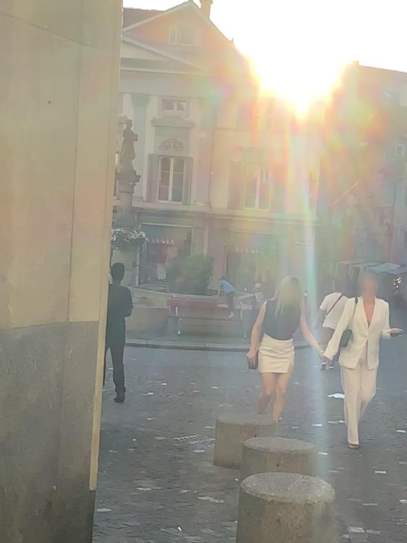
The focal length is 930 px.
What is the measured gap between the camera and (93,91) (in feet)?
13.8

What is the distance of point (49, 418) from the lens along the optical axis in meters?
4.12

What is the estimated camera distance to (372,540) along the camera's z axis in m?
4.83

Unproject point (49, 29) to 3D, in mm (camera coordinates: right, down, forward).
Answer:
(-610, -961, 3864)

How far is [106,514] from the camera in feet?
15.8

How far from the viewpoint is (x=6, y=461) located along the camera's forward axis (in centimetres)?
384

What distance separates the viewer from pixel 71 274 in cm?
422

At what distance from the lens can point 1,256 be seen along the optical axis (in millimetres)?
3742

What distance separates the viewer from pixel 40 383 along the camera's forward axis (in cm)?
406

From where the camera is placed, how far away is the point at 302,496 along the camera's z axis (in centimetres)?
452
